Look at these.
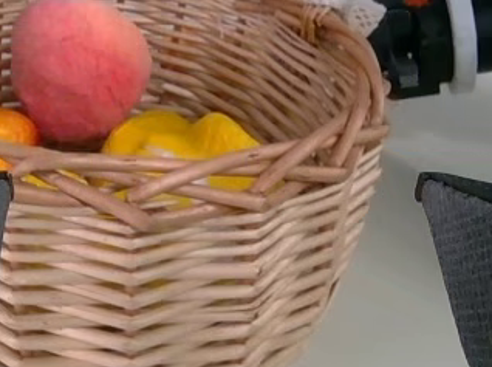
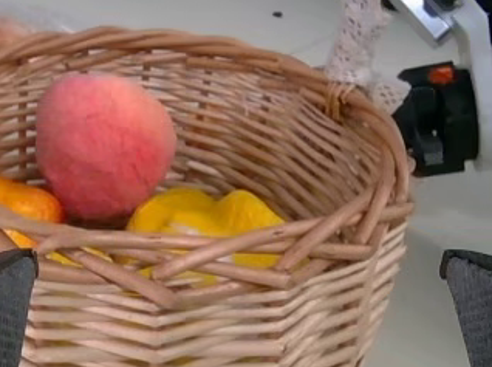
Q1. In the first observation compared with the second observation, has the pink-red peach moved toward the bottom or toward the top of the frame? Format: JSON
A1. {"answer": "toward the top"}

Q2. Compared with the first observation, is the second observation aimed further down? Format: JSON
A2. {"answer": "no"}

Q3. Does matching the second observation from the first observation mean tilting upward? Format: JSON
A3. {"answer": "yes"}

